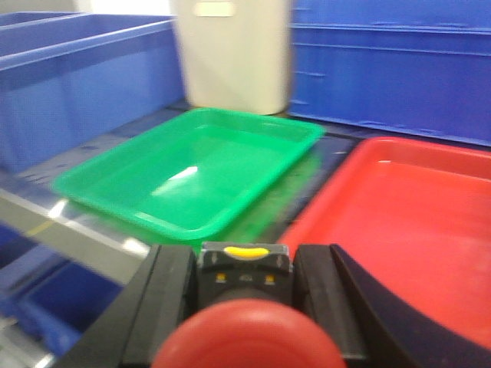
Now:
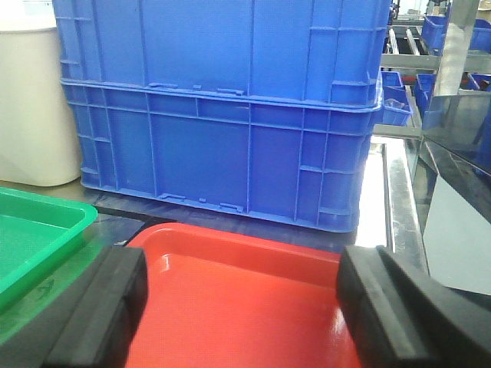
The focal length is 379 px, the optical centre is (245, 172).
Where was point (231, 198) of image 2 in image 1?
[432, 124]
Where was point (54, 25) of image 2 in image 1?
out of view
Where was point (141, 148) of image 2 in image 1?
[352, 80]
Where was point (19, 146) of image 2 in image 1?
[250, 79]
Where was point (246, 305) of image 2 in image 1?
[468, 197]
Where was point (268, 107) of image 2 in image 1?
[489, 38]
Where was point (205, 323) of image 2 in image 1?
[437, 204]
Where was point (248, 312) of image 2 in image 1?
[471, 201]
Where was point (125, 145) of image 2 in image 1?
[337, 78]
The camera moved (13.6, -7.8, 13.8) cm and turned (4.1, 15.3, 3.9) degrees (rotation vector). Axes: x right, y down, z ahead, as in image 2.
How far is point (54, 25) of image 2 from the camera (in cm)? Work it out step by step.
In image 1: out of view, so can't triangulate
Estimated depth ~ 50.5 cm
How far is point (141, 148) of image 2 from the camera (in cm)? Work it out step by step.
In image 1: (352, 80)
Lens distortion: small
With the camera's turn undone = (352, 80) rotated by (-4.1, -15.3, -3.9) degrees = (242, 108)
Shift in x = 242 - 141 = 101 px
Pixels from centre = 242 - 245 = -3 px
Depth = (focal length * move right - pixels from centre * move ahead) / shift = (379 * 13.6 - (-3) * 13.8) / 101 = (5154.4 - (-41.4)) / 101 = 5195.8 / 101 = 51.4 cm
